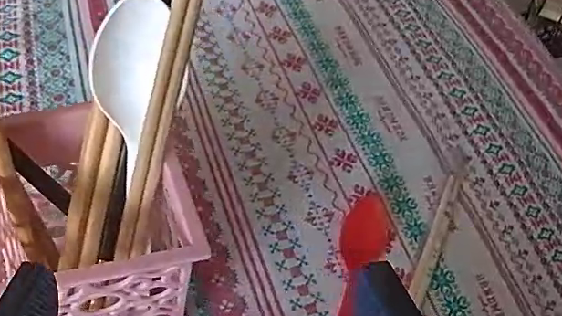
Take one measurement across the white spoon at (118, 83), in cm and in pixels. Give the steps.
True size ≈ 2.3 cm
Opposite edges: (89, 77), (151, 91)
Size in the image = √((151 - 89)² + (91 - 77)²) = 64 px
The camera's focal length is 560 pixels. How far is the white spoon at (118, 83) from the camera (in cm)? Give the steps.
Distance from the camera = focal length · true size / size in the image = 560 · 2.3 / 64 = 20.1 cm
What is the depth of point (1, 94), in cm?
34.3
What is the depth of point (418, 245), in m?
0.306
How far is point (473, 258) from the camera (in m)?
0.301
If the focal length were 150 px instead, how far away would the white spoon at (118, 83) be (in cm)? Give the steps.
Distance from the camera = focal length · true size / size in the image = 150 · 2.3 / 64 = 5.4 cm
